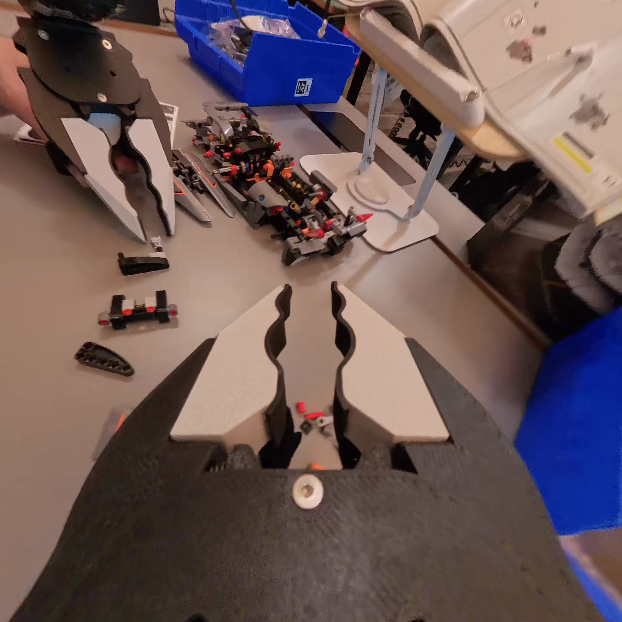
<question>Who is nearer to the camera, the spot at 157,258 or the spot at 410,136?</question>
<answer>the spot at 157,258</answer>
<question>Estimate how far from the lens the spot at 273,47 is. Report lengths in meters. Roughly is fine.</question>
<answer>0.42 m</answer>
<question>whats closer to the camera the spot at 516,51 or the spot at 30,481</question>
<answer>the spot at 30,481</answer>
<question>quick check: the spot at 47,172 or the spot at 21,331 closer to cam?</question>
<answer>the spot at 21,331</answer>
<question>How far from the spot at 47,172 is the spot at 273,47? Report lengths in meters. Roughly is fine.</question>
<answer>0.38 m</answer>
<question>Give an estimate of the distance between the spot at 516,51 and the spot at 410,136. Report lengths in meters. Roughly is fine.</question>
<answer>2.32 m</answer>
<question>Estimate the true distance between the spot at 30,481 and the spot at 21,331. Report lengths in meters. Roughly is fine.</question>
<answer>0.11 m</answer>
